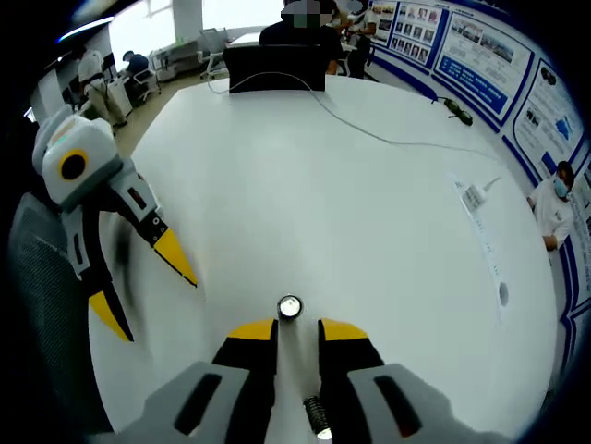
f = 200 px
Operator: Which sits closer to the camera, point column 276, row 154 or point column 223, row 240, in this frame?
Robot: point column 223, row 240
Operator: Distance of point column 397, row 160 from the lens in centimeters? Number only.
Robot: 27
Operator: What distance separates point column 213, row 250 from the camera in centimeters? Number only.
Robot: 18
